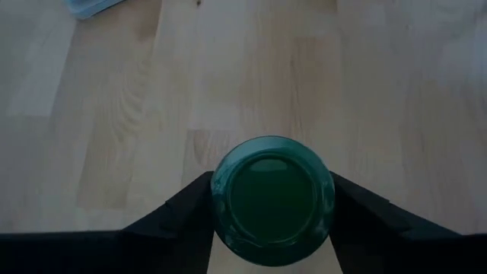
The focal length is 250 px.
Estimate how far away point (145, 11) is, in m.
0.246
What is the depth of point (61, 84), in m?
0.230
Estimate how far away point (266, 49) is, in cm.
22.4
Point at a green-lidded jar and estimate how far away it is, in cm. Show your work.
Location: (272, 189)
Opposite edges: (214, 206), (333, 195)
Size in pixels = √((333 - 214)² + (206 - 195)²) = 120 px
Actual size ≈ 4.0 cm
Depth = focal length · actual size / size in pixels = 250 · 4.0 / 120 = 8.3 cm
